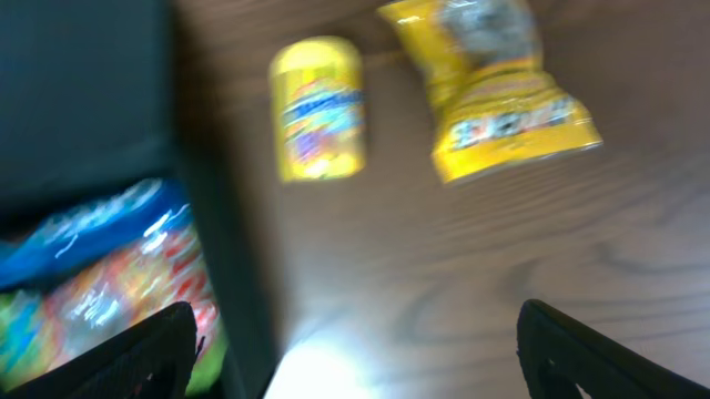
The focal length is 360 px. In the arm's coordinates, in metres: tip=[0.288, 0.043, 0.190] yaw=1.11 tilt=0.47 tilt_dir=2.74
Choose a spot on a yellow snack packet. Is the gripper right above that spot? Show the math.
Yellow snack packet: at (316, 83)
Where the gripper would land: (359, 251)
Error right in the image: about -0.029 m
Error up in the image: about 0.117 m
Image right, in the arm's axes = (cos(yaw), sin(yaw)) = (cos(1.11), sin(1.11)) = (0.445, 0.896)
Image up, in the arm's axes = (-sin(yaw), cos(yaw)) = (-0.896, 0.445)
Move = error right * image right + error up * image up = -0.029 * (0.445, 0.896) + 0.117 * (-0.896, 0.445) = (-0.118, 0.026) m
New position = tip + move = (0.288, 0.043) + (-0.118, 0.026) = (0.170, 0.069) m
Distance to move = sqrt((-0.118)^2 + 0.026^2) = 0.121 m
Lined up (within 0.02 m)? 0.121 >= 0.02, so no
